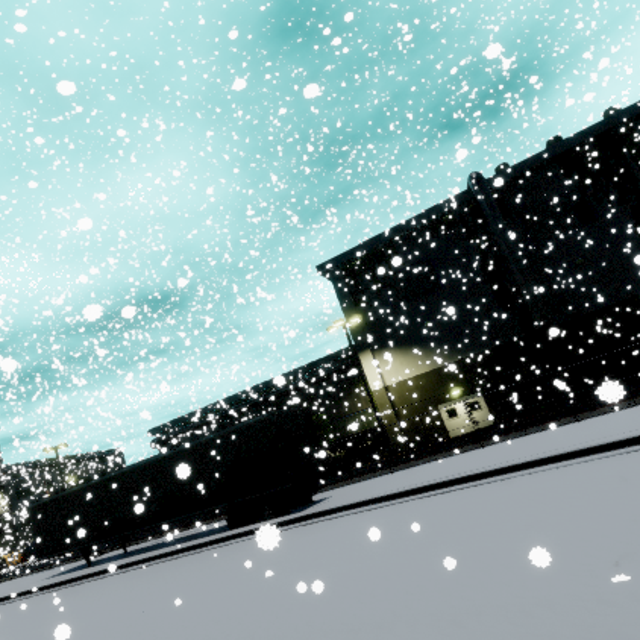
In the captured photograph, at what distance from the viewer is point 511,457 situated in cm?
1335

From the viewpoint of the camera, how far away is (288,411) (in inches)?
713

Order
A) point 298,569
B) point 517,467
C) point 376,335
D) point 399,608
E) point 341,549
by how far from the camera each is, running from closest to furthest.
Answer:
point 399,608 → point 298,569 → point 341,549 → point 517,467 → point 376,335

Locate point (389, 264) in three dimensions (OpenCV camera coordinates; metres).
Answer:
(4.98, -4.02, 37.82)

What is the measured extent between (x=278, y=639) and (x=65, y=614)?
31.3 feet

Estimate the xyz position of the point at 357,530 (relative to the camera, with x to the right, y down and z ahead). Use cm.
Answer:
(83, 500, 1134)

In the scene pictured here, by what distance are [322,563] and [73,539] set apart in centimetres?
1788

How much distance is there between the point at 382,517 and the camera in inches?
471

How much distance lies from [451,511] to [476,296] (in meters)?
26.9

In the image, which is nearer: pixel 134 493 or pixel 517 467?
pixel 517 467

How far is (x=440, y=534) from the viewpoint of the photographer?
841 cm

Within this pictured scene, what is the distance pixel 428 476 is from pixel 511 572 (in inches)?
393

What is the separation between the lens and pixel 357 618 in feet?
18.1

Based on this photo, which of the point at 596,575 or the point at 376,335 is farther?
the point at 376,335

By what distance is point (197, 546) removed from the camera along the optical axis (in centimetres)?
1662

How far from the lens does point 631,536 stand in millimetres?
5720

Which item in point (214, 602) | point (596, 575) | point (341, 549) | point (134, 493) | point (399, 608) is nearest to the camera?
point (596, 575)

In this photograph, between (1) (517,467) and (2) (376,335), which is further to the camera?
(2) (376,335)

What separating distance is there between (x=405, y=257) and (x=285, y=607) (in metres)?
32.6

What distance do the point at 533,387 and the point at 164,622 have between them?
29.7 metres

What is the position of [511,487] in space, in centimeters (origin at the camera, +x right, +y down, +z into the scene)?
(410, 368, 1086)

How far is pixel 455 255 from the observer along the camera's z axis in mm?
36148

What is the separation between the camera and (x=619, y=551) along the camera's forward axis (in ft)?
17.5
